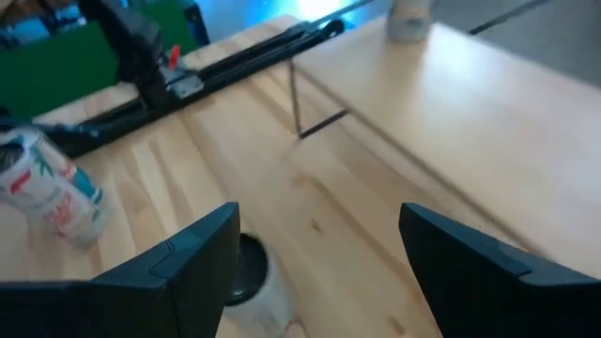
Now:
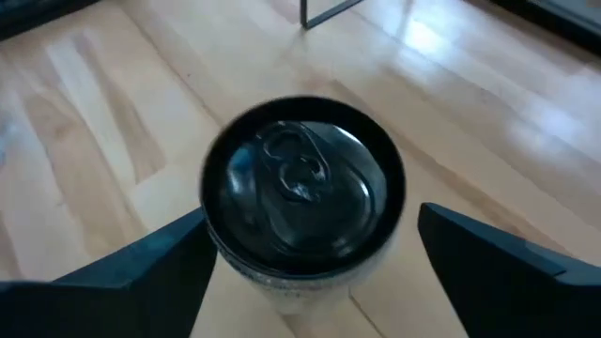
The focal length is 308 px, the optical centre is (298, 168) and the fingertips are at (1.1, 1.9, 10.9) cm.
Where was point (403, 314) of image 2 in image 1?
out of view
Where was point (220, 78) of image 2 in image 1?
[239, 173]
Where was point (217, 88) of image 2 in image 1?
[237, 180]
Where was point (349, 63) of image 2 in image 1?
[327, 164]
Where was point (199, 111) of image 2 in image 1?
[223, 195]
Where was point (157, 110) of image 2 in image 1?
[197, 194]
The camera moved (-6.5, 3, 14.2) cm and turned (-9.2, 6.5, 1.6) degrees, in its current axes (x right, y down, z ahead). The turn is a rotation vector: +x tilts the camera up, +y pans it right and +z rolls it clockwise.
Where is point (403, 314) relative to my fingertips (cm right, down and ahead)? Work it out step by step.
Match in image 1: out of view, so can't triangulate
Depth ~ 20.4 cm
Right of the camera = (x - centre x) * depth / focal length = (403 - 298) * 20.4 / 308 = 7.0 cm
Down from the camera = (y - centre y) * depth / focal length = (314 - 168) * 20.4 / 308 = 9.7 cm
Offset = (right, down, depth) - fingertips = (7.0, 9.7, 20.4) - (1.1, 1.9, 10.9) = (5.9, 7.8, 9.5) cm
If I closed now, would that point be between the fingertips? no
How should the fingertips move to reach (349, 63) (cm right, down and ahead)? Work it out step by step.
Match in image 1: (327, 164)
Lens distortion: small
Without the rotation = (327, 164) rotated by (9.2, -6.5, -1.6) degrees = (291, 114)
Disparity in x = 291 - 349 = -58 px
Pixels from centre = 291 - 298 = -7 px
Depth = (focal length * move right - pixels from centre * move ahead) / disparity = (308 * (-6.5) - (-7) * 14.2) / (-58) = (-2002 - (-99.4)) / (-58) = -1902.6 / (-58) = 32.8 cm
Right of the camera = (x - centre x) * depth / focal length = (349 - 298) * 32.8 / 308 = 5.4 cm
Down from the camera = (y - centre y) * depth / focal length = (63 - 168) * 32.8 / 308 = -11.2 cm
Offset = (right, down, depth) - fingertips = (5.4, -11.2, 32.8) - (1.1, 1.9, 10.9) = (4.3, -13.1, 21.9) cm
If I closed now, would that point be between the fingertips? no
